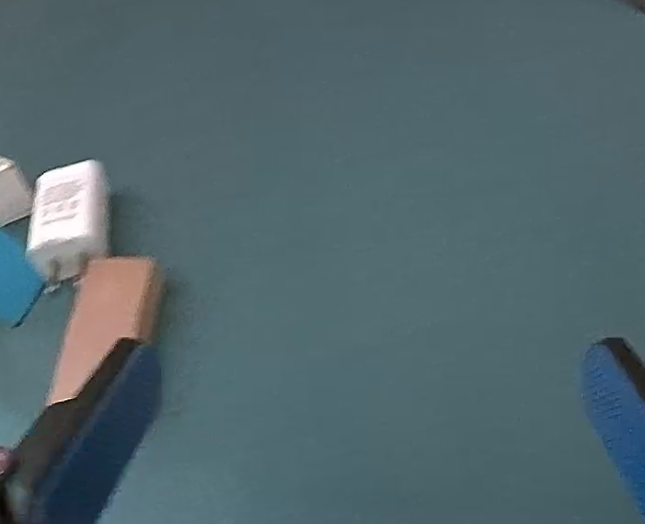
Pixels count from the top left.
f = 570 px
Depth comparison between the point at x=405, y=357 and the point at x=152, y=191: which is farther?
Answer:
the point at x=152, y=191
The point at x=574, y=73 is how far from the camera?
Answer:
roughly 10.3 in
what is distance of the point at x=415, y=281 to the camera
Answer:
roughly 7.9 in
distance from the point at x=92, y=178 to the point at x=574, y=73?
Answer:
roughly 9.4 in
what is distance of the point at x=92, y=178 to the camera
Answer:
roughly 8.6 in
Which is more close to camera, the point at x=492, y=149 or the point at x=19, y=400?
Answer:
the point at x=19, y=400
